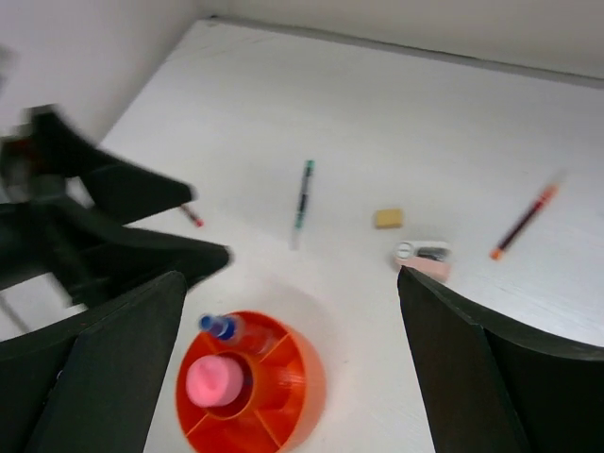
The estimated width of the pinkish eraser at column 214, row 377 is 2 inches.
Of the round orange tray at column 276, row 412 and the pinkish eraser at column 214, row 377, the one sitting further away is the round orange tray.
